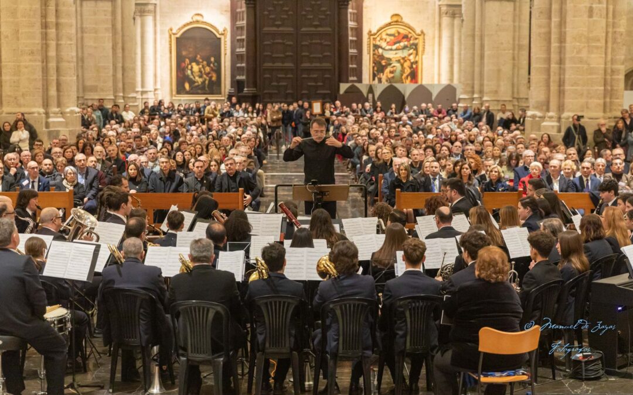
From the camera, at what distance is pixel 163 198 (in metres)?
13.4

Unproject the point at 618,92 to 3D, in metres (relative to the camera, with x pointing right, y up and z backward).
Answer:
(6.90, 2.40, -21.19)

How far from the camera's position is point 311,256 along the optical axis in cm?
849

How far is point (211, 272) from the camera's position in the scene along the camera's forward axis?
7.89 m

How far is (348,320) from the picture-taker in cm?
764

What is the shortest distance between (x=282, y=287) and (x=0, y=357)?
237 cm

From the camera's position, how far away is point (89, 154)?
16656mm

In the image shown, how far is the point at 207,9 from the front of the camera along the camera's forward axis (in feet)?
136

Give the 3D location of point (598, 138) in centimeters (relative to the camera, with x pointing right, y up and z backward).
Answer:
(618, 129, -2033)

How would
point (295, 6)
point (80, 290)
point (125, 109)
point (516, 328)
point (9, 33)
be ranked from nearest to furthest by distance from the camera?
point (516, 328) → point (80, 290) → point (9, 33) → point (125, 109) → point (295, 6)

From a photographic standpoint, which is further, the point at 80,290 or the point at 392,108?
the point at 392,108

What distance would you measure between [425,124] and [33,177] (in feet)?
51.0

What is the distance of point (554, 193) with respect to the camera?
1103cm

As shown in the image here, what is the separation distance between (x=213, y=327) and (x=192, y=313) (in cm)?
24

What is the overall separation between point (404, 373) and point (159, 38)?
3472cm

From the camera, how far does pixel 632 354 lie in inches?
367

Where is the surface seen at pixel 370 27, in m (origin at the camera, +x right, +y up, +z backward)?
(2.46, 7.73, -41.97)

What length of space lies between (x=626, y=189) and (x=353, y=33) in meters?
27.7

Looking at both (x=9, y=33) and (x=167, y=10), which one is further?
(x=167, y=10)

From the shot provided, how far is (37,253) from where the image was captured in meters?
8.37

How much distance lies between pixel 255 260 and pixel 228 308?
4.01ft

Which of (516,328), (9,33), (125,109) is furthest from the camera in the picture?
(125,109)
